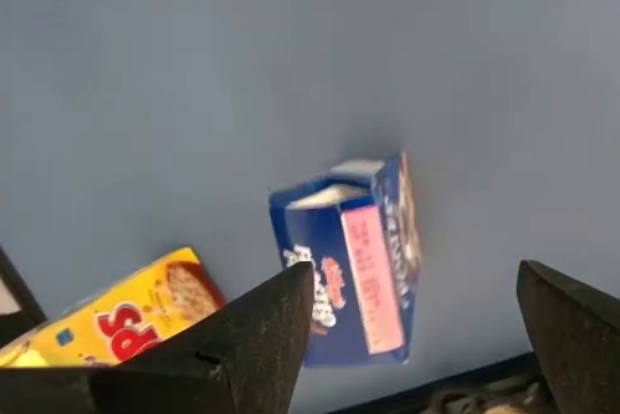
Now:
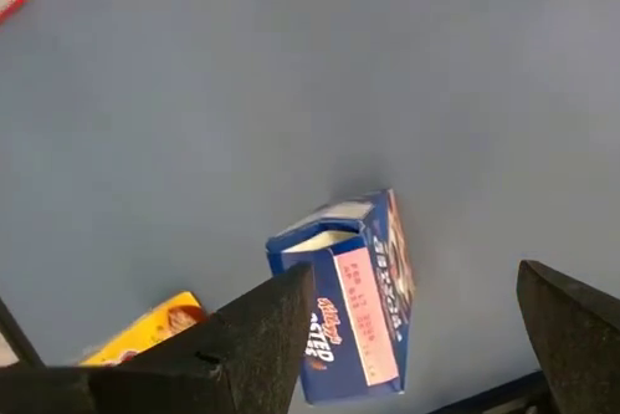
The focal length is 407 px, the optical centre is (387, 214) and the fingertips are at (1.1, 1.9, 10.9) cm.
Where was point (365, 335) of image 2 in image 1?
[371, 299]
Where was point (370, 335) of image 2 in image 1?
[376, 300]
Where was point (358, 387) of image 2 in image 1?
[359, 354]
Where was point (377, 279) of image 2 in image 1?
[386, 242]
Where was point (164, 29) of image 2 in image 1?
out of view
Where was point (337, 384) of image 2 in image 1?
[337, 350]
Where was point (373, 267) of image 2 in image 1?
[382, 229]
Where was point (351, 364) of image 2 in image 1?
[353, 330]
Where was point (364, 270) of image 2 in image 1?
[373, 231]
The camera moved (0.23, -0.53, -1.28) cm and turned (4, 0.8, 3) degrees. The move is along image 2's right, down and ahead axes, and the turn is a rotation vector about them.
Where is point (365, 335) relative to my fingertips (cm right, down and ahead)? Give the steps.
Same point in image 1: (371, 299)
Lens distortion: small
Without the rotation = (371, 299) rotated by (-4, -0.8, -3) degrees = (370, 330)
Shift in x = 370 - 365 = 5 px, too small to triangulate
Estimated depth ≈ 15.8 cm
Right of the camera = (x - centre x) × depth / focal length = (365 - 387) × 15.8 / 407 = -0.9 cm
Down from the camera = (y - centre y) × depth / focal length = (335 - 214) × 15.8 / 407 = 4.7 cm
From the fingertips = (right, down, depth) - fingertips = (-0.9, 4.7, 15.8) - (1.1, 1.9, 10.9) = (-2.0, 2.8, 4.9) cm
Would closing now pinch that exact spot? no
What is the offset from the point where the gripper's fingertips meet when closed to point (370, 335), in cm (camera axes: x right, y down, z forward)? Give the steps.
Same point in image 1: (376, 300)
Lens distortion: small
Without the rotation = (376, 300) rotated by (-4, -0.8, -3) degrees = (375, 331)
Shift in x = 375 - 370 = 5 px, too small to triangulate
Estimated depth ≈ 15.9 cm
Right of the camera = (x - centre x) × depth / focal length = (370 - 387) × 15.9 / 407 = -0.7 cm
Down from the camera = (y - centre y) × depth / focal length = (335 - 214) × 15.9 / 407 = 4.7 cm
From the fingertips = (right, down, depth) - fingertips = (-0.7, 4.7, 15.9) - (1.1, 1.9, 10.9) = (-1.8, 2.8, 5.0) cm
Would closing now pinch that exact spot? no
